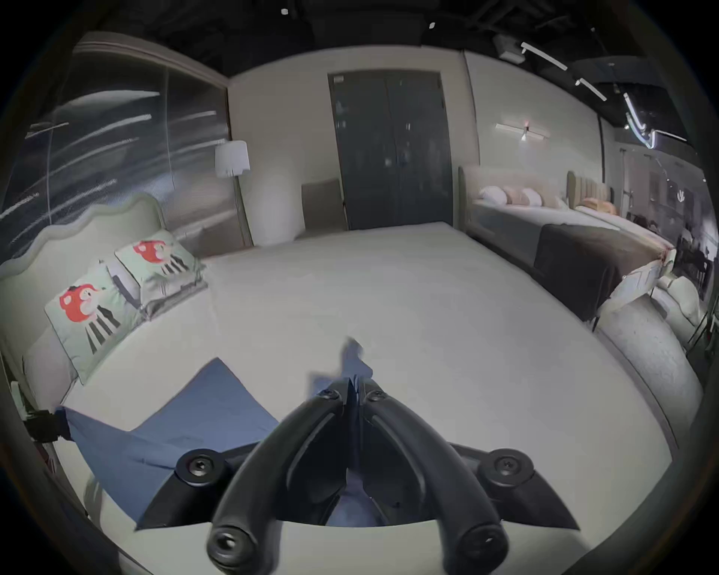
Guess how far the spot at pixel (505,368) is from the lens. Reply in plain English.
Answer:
The estimated depth of the spot at pixel (505,368) from the camera is 285 mm.
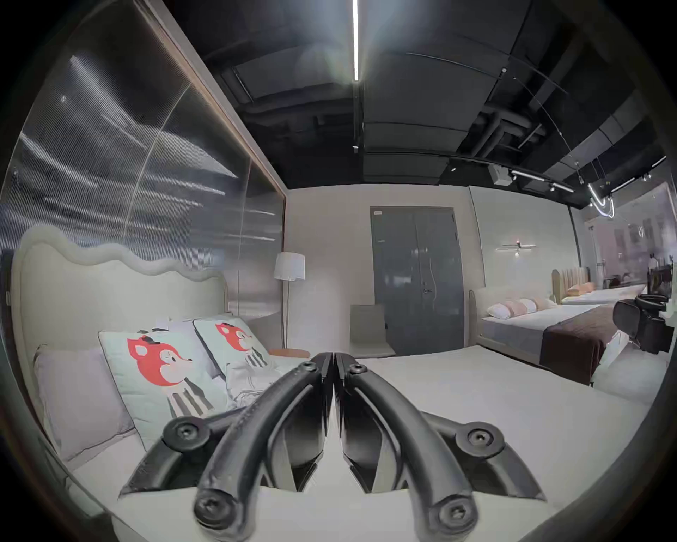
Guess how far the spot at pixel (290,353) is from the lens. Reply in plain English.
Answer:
The estimated depth of the spot at pixel (290,353) from the camera is 1832 mm.
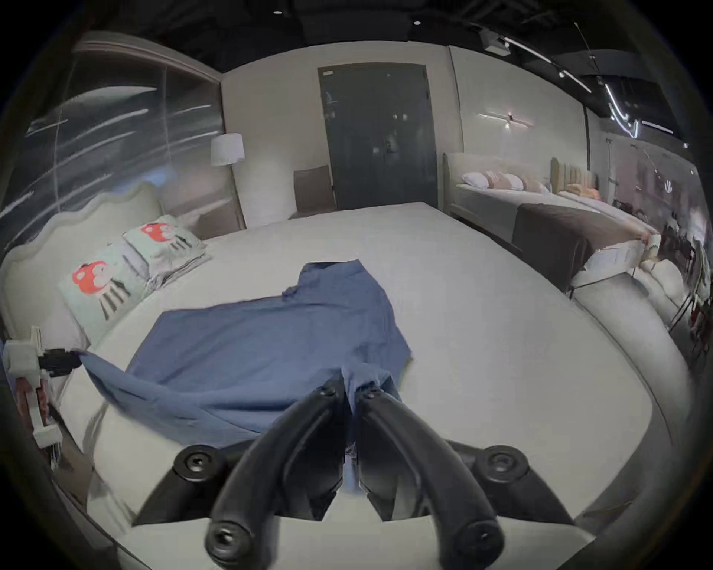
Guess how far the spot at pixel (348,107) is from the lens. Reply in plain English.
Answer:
The estimated depth of the spot at pixel (348,107) from the camera is 2042 mm.
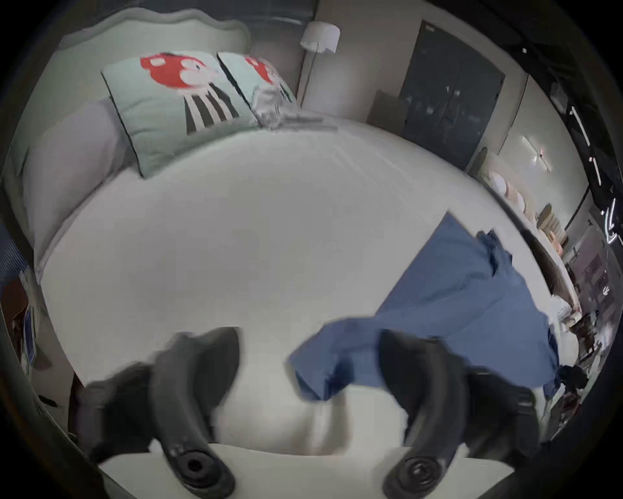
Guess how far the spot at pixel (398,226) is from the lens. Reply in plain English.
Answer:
The estimated depth of the spot at pixel (398,226) from the camera is 284 mm.
